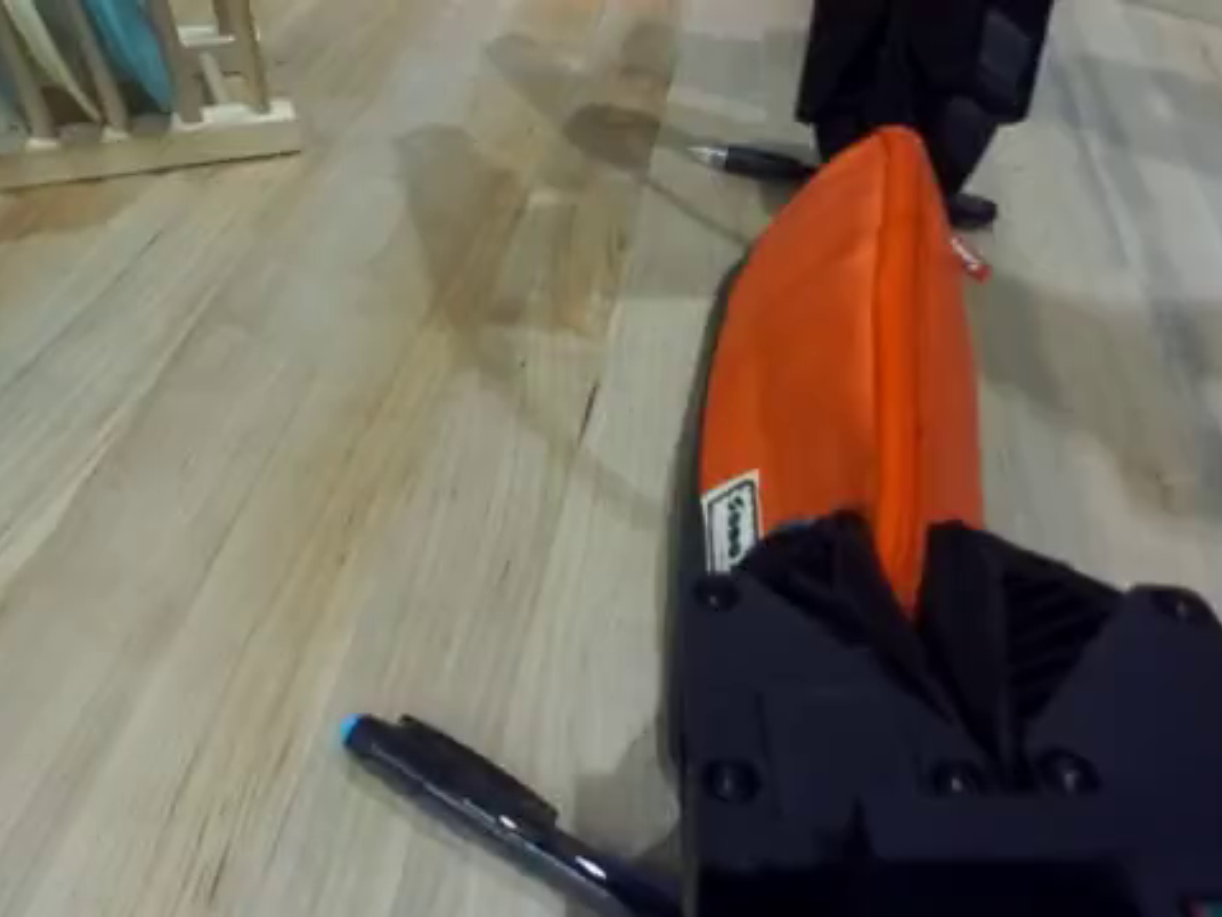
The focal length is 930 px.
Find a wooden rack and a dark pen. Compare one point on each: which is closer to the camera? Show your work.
Wooden rack: at (235, 123), depth ≈ 36.5 cm
Dark pen: at (431, 767), depth ≈ 22.5 cm
Compare the depths: 22.5 < 36.5
Answer: dark pen
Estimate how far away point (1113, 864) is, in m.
0.086
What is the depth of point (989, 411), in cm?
35.1
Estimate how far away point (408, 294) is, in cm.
34.3
